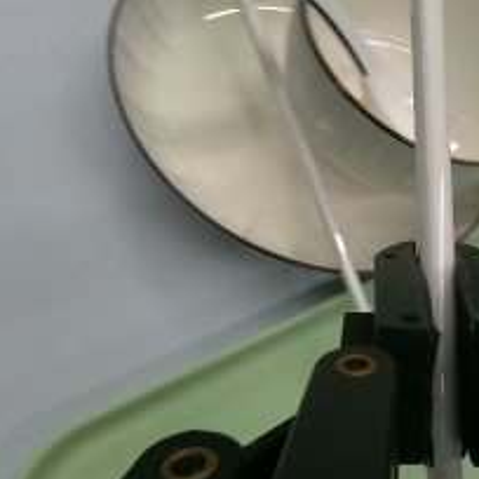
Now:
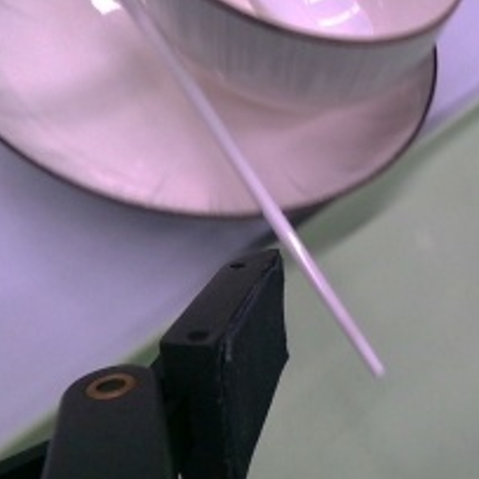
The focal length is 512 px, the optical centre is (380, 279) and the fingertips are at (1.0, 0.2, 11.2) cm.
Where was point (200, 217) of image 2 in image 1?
[281, 258]
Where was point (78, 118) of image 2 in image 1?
[202, 150]
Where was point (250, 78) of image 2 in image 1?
[357, 160]
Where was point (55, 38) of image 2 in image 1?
[196, 80]
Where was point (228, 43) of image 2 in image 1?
[354, 134]
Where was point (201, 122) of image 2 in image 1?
[303, 179]
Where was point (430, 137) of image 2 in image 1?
[478, 232]
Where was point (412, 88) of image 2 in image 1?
[474, 191]
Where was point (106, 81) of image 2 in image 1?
[227, 123]
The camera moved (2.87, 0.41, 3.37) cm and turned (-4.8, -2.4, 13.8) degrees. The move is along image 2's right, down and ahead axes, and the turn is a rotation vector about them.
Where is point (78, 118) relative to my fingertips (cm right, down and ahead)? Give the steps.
In image 1: (202, 150)
Lens distortion: small
Corrected for the turn = (202, 150) rotated by (4.8, 2.4, -13.8) degrees = (191, 150)
Parallax in x = 191 - 78 = 113 px
Pixels from centre = 191 - 380 = -189 px
Depth = (focal length * move right - pixels from centre * move ahead) / parallax = (512 * 2.87 - (-189) * 3.37) / 113 = (1469.44 - (-636.93)) / 113 = 2106.37 / 113 = 18.6 cm
Right of the camera: about -11.1 cm
Down from the camera: about -6.0 cm
Offset = (right, down, depth) - fingertips = (-11.1, -6.0, 18.6) - (1.0, 0.2, 11.2) = (-12.1, -6.2, 7.4) cm
Between the fingers? no
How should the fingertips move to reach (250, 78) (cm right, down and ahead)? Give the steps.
In image 1: (357, 160)
Lens distortion: small
Corrected for the turn = (357, 160) rotated by (4.8, 2.4, -13.8) degrees = (344, 121)
Parallax in x = 344 - 250 = 94 px
Pixels from centre = 344 - 380 = -36 px
Depth = (focal length * move right - pixels from centre * move ahead) / parallax = (512 * 2.87 - (-36) * 3.37) / 94 = (1469.44 - (-121.32)) / 94 = 1590.76 / 94 = 16.9 cm
Right of the camera = (x - centre x) * depth / focal length = (250 - 380) * 16.9 / 512 = -4.3 cm
Down from the camera = (y - centre y) * depth / focal length = (78 - 279) * 16.9 / 512 = -6.6 cm
Offset = (right, down, depth) - fingertips = (-4.3, -6.6, 16.9) - (1.0, 0.2, 11.2) = (-5.3, -6.8, 5.7) cm
Between the fingers? no
